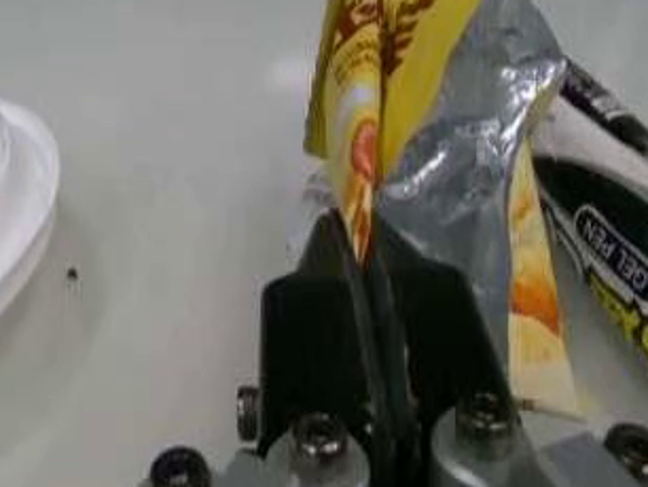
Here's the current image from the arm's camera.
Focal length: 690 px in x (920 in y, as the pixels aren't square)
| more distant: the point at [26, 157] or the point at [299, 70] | point at [299, 70] |
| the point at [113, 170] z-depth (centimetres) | 20.1 |
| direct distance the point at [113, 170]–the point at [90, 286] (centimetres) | 4.1 |
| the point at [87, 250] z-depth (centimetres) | 17.7 |
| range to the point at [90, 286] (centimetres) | 16.8 |
